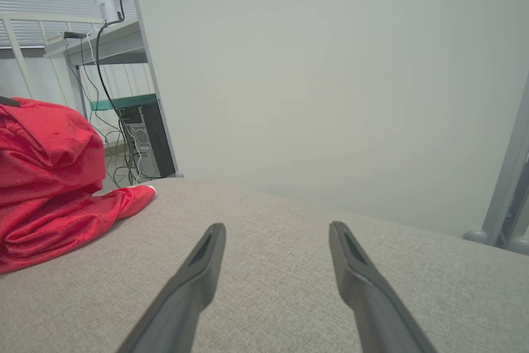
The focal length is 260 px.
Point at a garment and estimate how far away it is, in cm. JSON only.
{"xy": [23, 174], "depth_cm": 26.4}
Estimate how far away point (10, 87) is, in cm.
146.1
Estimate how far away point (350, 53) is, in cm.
50.7
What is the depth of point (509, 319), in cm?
17.1
